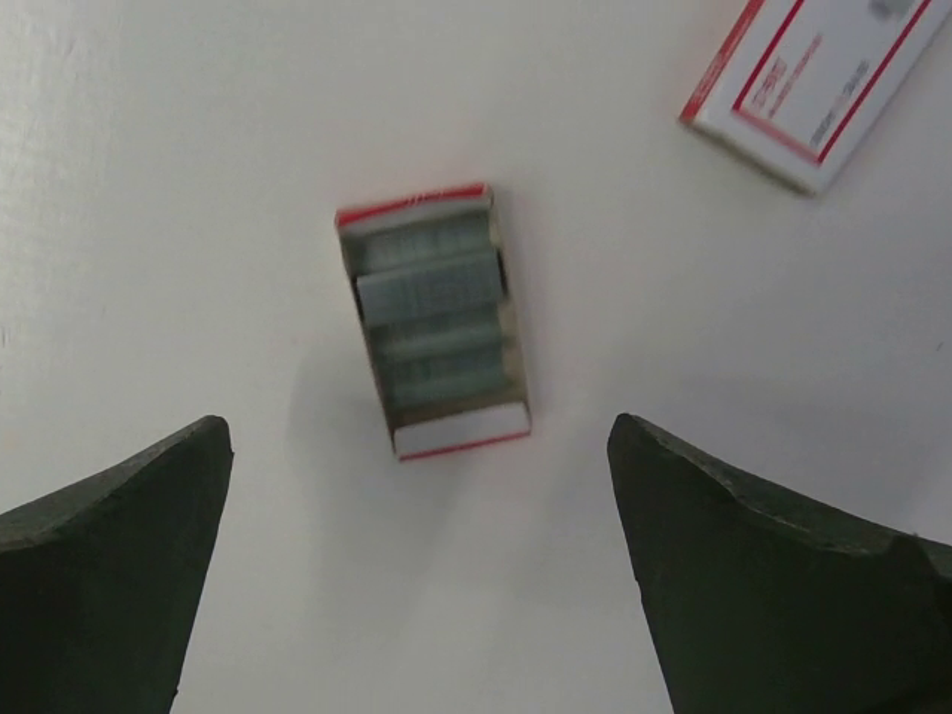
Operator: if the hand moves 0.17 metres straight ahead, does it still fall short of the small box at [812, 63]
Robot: no
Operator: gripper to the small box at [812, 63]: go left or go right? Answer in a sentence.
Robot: Relative to my fingers, the small box at [812, 63] is on my right.
